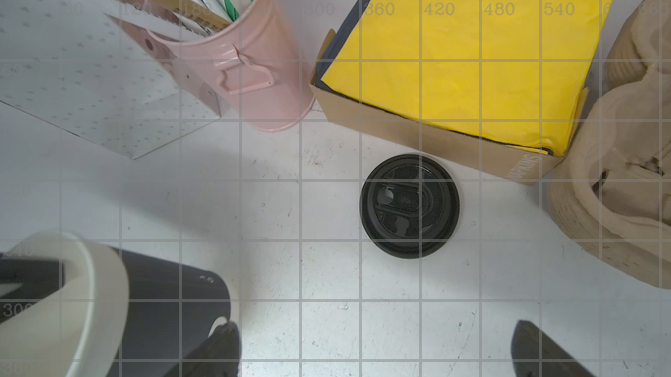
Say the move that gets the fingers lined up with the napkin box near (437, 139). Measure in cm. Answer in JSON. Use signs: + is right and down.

{"right_cm": 6.3, "down_cm": -1.8}

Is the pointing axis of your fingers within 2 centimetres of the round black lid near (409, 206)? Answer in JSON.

{"estimate": false}

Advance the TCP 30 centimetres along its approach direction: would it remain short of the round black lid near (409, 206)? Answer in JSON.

{"estimate": false}

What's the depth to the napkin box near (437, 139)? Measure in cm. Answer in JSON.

{"estimate_cm": 22.7}

